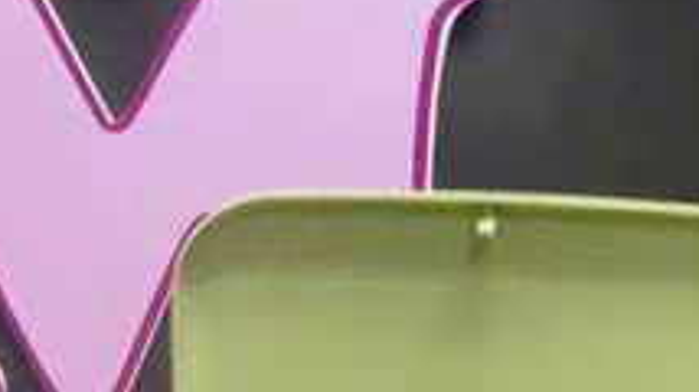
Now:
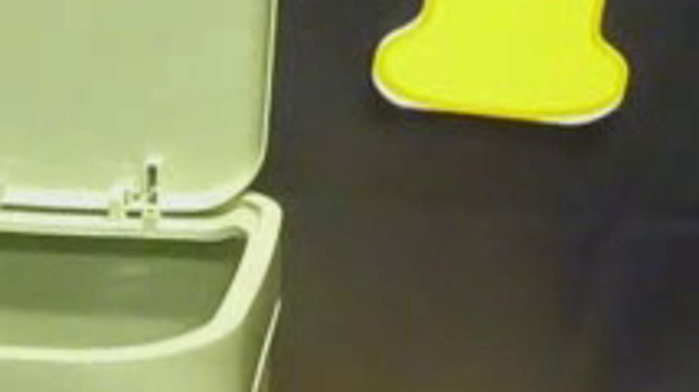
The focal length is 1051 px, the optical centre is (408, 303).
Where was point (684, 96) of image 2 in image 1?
out of view
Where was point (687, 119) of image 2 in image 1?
out of view
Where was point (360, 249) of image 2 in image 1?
out of view
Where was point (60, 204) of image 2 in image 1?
out of view
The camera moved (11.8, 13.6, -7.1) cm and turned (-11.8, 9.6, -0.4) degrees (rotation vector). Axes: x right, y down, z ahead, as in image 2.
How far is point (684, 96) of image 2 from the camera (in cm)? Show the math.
Match in image 1: out of view, so can't triangulate
Depth ≈ 65.9 cm
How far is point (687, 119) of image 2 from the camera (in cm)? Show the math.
Match in image 1: out of view, so can't triangulate
Depth ≈ 66.8 cm
